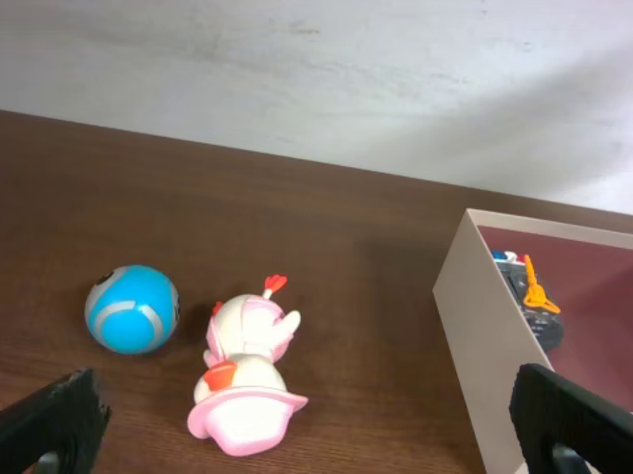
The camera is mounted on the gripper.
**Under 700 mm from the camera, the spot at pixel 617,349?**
Yes.

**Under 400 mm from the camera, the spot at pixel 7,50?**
No.

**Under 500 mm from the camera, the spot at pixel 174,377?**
Yes.

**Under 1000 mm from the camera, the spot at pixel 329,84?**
Yes.

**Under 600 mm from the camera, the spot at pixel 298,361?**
Yes.

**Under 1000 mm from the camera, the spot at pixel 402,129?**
Yes.

